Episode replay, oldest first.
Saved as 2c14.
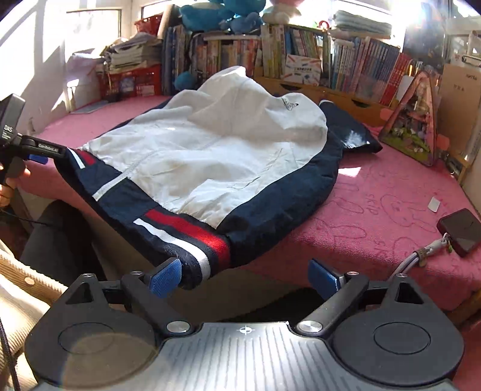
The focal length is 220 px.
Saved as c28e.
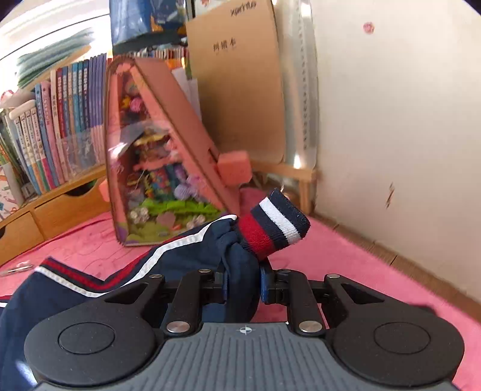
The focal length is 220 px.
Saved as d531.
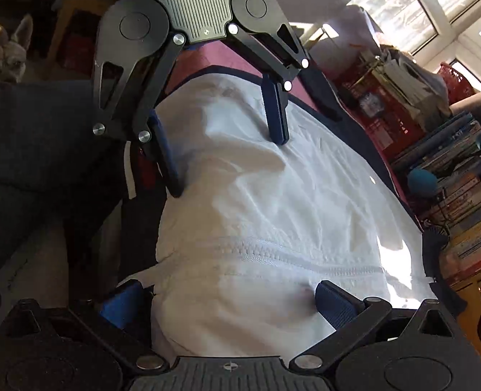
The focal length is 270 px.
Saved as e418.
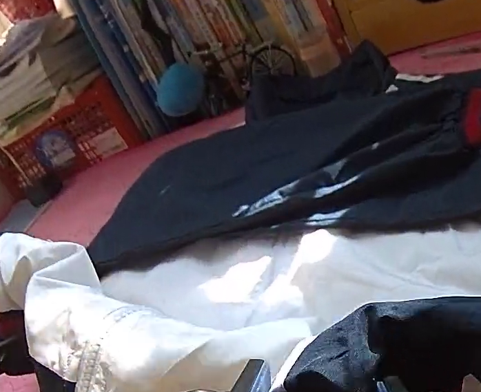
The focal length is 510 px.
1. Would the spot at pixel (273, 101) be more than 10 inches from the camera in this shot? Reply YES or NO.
YES
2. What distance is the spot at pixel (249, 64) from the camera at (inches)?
approximately 29.5 inches
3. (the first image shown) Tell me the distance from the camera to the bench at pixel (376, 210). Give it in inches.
approximately 11.3 inches
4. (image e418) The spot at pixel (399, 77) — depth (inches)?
approximately 20.7 inches
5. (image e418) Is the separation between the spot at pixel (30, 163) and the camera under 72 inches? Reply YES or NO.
YES
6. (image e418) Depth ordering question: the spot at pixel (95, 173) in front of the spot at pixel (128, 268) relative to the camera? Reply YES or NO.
NO
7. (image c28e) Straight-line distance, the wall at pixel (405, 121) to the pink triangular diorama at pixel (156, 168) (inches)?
approximately 11.1 inches
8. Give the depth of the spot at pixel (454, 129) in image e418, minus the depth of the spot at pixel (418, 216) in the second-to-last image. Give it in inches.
-7.4 inches
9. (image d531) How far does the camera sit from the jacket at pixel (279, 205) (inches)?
approximately 6.8 inches
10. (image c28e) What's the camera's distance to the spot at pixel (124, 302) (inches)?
approximately 2.9 inches
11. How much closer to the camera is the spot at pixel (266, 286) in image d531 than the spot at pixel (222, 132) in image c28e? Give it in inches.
9.2 inches
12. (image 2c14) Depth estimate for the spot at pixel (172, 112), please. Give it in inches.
approximately 17.4 inches
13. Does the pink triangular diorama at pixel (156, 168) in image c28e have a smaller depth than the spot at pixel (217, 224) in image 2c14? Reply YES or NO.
NO
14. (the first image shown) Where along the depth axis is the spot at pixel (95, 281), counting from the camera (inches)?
approximately 3.0 inches
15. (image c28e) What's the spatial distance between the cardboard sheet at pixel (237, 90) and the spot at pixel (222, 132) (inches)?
approximately 3.2 inches
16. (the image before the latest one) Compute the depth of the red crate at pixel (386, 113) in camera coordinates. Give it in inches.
approximately 26.8 inches
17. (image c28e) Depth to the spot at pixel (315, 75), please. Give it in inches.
approximately 9.3 inches
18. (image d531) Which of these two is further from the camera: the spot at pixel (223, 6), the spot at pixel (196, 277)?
the spot at pixel (223, 6)
